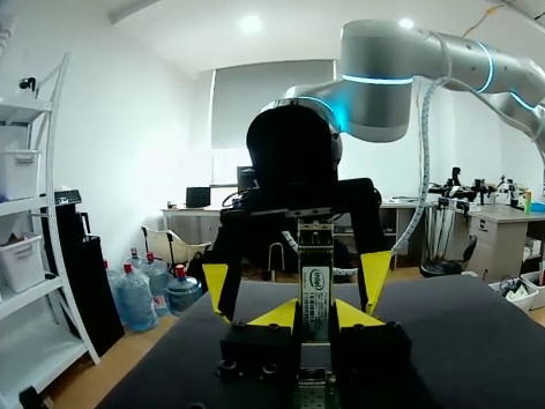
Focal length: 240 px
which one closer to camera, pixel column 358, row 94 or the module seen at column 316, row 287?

That's the module seen at column 316, row 287.

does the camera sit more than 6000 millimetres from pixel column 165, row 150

no

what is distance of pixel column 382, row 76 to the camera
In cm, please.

The camera is 24.0 centimetres from pixel column 382, row 76.

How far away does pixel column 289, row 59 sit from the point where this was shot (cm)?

271.1 centimetres.

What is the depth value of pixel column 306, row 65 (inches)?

106.7 inches from the camera.

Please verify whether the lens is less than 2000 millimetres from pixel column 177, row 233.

no

